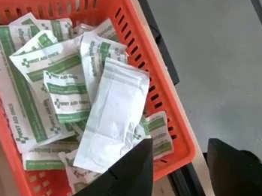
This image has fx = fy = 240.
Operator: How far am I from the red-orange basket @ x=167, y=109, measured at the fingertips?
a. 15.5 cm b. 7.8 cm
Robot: b
